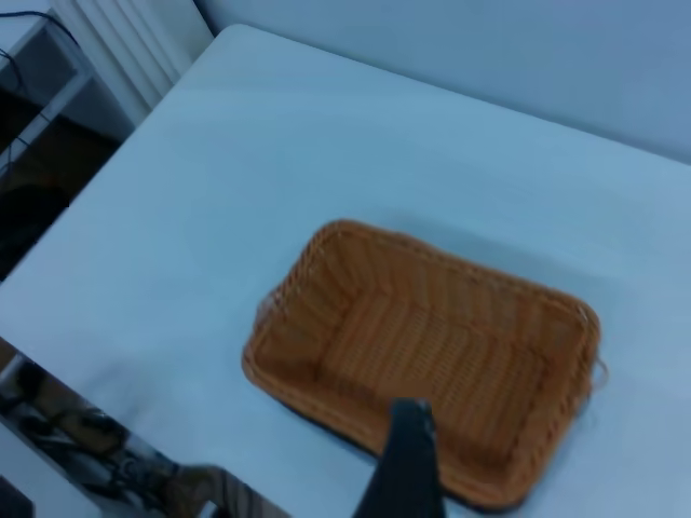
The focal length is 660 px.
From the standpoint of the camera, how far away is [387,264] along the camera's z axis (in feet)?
2.368

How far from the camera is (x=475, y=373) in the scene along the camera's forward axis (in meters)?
0.699

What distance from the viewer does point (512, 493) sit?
0.566 m

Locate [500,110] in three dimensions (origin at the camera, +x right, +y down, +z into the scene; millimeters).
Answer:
(207, -199, 850)

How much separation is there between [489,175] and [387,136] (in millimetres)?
151

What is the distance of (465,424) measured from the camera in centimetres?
11.1

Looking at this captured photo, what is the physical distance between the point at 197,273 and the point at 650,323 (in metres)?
0.534

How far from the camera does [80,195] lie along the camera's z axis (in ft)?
3.153

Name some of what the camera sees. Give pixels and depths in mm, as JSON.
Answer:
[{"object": "brown basket", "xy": [432, 357], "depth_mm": 718}]

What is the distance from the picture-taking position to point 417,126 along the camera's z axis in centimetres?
87.1

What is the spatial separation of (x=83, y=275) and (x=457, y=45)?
0.574m

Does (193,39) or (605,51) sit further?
(193,39)

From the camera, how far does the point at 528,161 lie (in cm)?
80.6

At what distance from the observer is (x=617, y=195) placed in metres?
0.757

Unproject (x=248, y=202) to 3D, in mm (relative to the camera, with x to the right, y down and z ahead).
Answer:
(-122, -84, 882)

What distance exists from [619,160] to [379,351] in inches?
14.22
